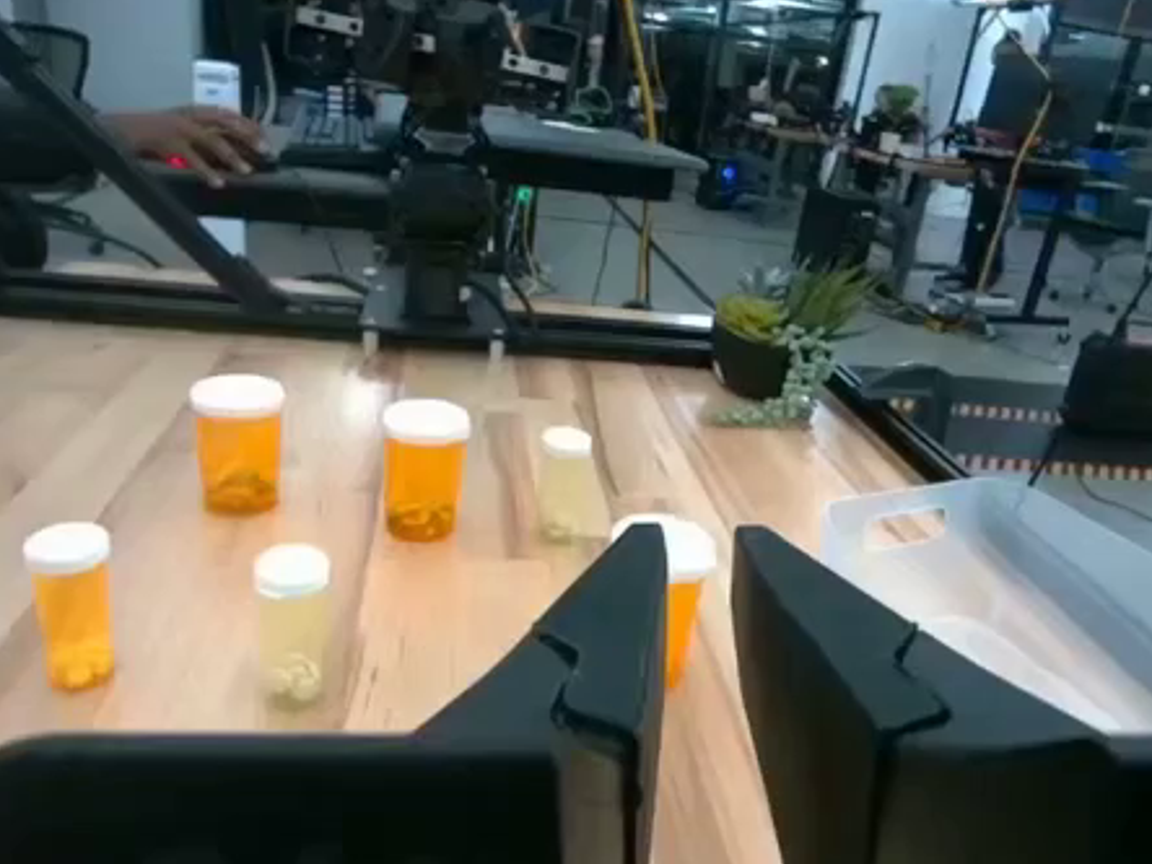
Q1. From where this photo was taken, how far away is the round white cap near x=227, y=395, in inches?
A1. Roughly 17.2 in.

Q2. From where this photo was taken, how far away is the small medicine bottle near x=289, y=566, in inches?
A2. Roughly 12.4 in.

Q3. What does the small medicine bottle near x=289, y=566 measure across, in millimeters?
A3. Roughly 24 mm.

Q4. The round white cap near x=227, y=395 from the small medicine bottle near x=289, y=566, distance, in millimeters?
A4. Roughly 161 mm.

